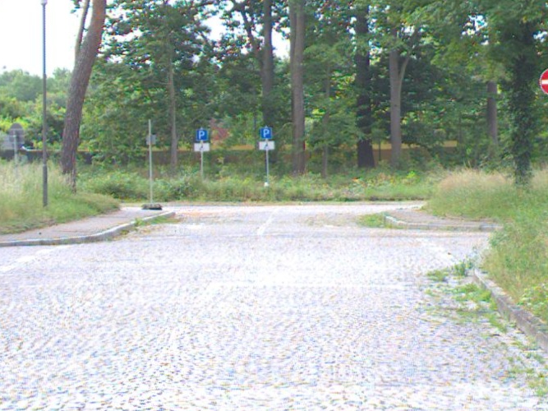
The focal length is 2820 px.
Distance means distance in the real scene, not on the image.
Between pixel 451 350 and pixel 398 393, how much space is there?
4.60 m

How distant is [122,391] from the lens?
17936mm

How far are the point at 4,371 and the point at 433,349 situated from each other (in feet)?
12.7

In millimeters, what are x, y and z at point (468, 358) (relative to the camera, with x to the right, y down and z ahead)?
(1474, 1155, 21307)

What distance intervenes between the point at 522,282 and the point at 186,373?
1215 centimetres

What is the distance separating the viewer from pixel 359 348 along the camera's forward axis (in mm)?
21881

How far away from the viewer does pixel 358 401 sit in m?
16.9

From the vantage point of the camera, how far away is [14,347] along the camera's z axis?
22.8 m

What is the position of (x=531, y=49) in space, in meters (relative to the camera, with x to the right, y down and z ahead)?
(5.99, -3.59, 65.27)

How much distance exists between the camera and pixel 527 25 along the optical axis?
65.8 meters

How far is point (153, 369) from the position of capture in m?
19.3

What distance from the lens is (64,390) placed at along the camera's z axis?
17.9 m

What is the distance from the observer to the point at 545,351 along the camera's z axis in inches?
901

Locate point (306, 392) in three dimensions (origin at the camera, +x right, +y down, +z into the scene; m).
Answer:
(0.21, 1.18, 17.85)

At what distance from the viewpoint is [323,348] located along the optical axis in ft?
71.7
